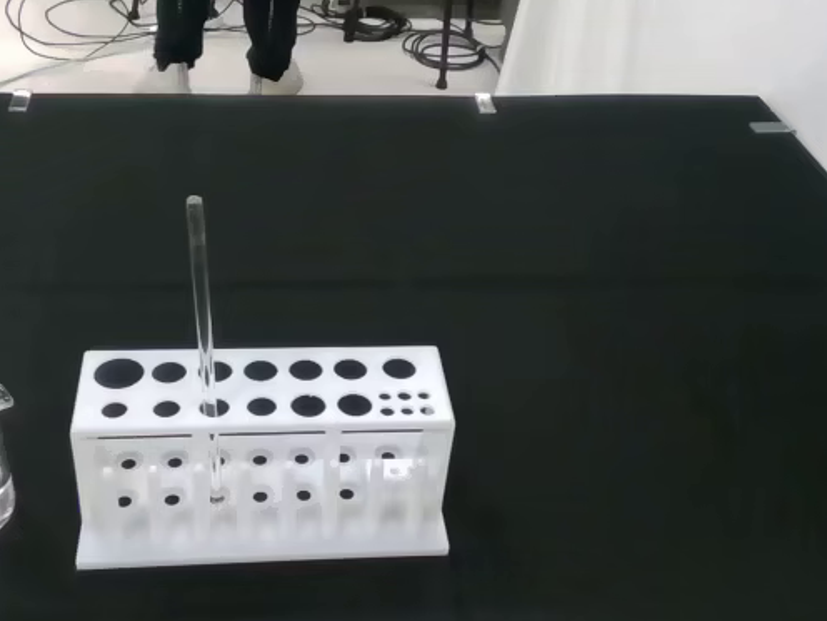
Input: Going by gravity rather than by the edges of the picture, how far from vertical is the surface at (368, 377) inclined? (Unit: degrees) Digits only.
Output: 89
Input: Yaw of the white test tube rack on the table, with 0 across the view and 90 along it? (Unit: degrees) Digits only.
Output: 8
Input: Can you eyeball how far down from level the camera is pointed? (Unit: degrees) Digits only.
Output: 39
